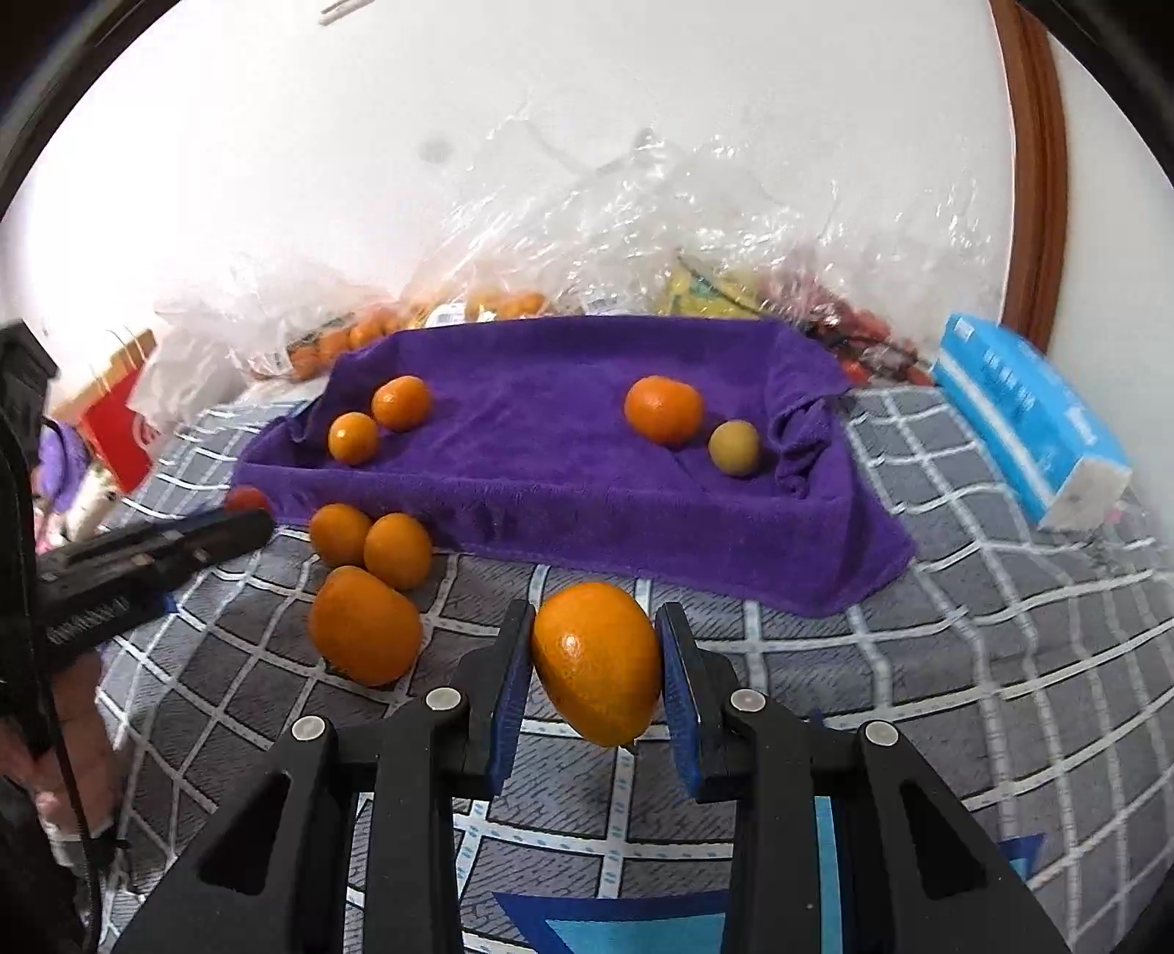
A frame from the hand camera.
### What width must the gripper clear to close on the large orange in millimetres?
Roughly 29mm

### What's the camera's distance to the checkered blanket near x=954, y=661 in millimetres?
Roughly 115mm

